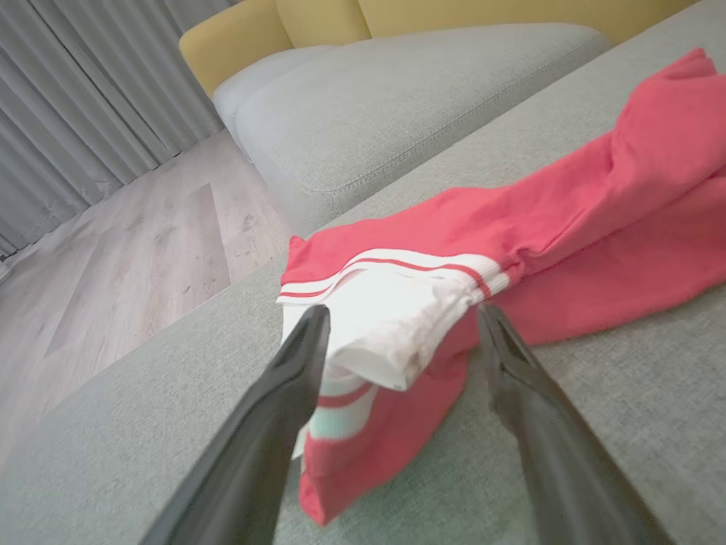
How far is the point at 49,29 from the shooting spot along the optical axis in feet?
8.771

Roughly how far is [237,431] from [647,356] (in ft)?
0.463

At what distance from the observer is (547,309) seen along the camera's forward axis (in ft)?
0.461

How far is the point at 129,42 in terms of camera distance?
286.6 centimetres

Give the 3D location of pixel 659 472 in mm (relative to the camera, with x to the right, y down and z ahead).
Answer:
(92, 63, 101)

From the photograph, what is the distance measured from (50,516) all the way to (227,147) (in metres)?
2.739

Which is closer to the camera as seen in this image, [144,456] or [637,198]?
[637,198]

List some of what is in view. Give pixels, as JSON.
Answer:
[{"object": "white band", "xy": [380, 326]}]

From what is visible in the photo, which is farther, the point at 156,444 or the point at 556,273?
the point at 156,444

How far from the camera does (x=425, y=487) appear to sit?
0.130m

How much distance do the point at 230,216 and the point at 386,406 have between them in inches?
63.34

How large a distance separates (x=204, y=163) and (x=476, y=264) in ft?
9.158

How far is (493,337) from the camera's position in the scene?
0.089 meters

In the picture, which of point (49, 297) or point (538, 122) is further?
point (49, 297)

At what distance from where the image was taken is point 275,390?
0.076 meters

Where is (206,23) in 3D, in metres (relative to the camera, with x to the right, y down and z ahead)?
(-0.929, -1.493, 2.329)

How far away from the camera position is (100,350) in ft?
4.026

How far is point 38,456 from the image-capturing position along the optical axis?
11.19 inches
